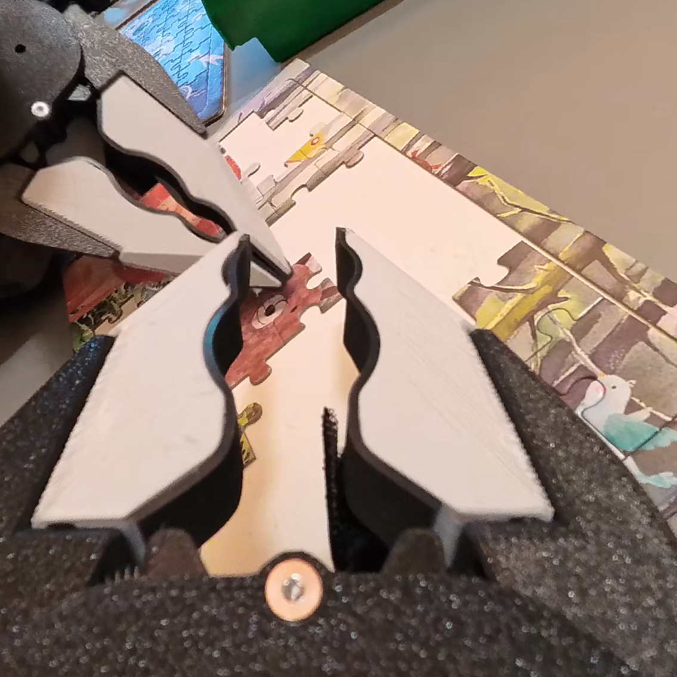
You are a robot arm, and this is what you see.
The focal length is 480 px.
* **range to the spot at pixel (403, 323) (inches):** 3.8
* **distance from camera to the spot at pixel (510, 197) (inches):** 7.1
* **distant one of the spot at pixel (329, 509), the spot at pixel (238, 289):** spot at pixel (329, 509)
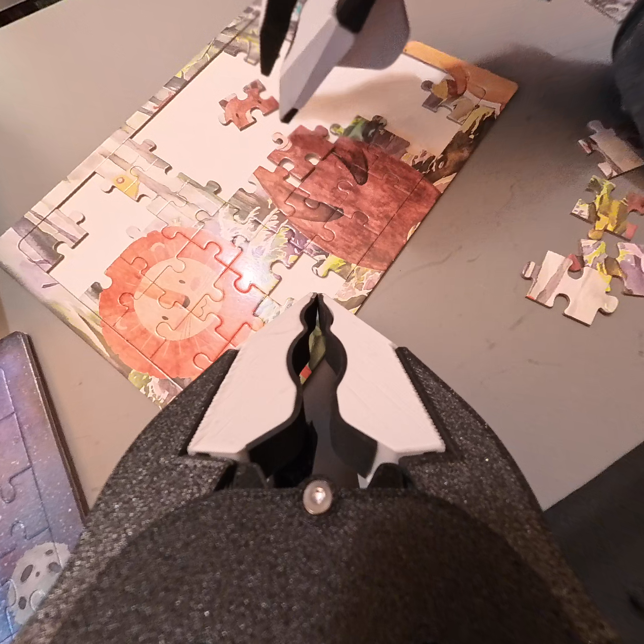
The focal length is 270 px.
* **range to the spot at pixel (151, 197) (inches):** 7.1
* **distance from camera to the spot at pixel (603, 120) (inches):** 6.9
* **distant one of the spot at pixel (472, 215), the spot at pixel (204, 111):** spot at pixel (204, 111)
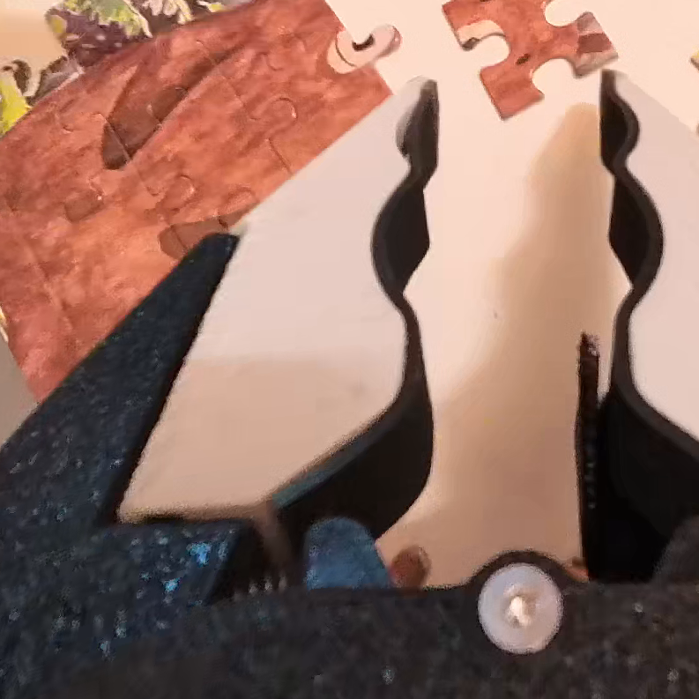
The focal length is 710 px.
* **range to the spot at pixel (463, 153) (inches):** 6.3
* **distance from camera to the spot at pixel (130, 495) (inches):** 3.0
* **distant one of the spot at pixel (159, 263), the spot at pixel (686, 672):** spot at pixel (159, 263)
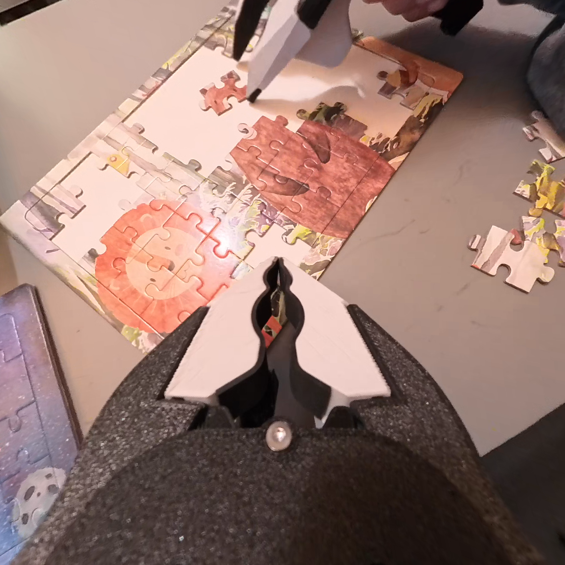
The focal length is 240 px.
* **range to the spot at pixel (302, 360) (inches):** 2.9
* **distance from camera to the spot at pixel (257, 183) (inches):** 6.8
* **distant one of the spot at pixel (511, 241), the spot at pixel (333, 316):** spot at pixel (511, 241)
